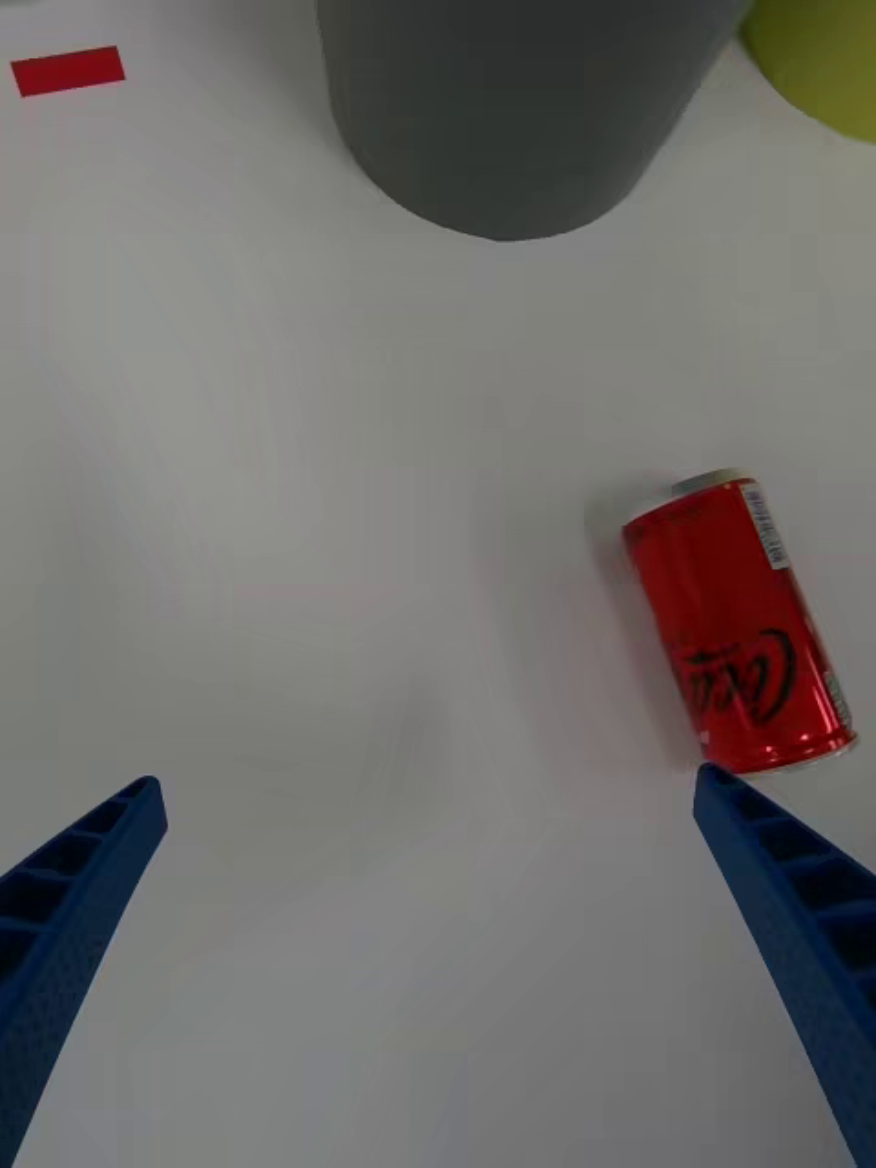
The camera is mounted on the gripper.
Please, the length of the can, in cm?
10.3 centimeters
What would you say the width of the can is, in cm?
5.0 centimeters
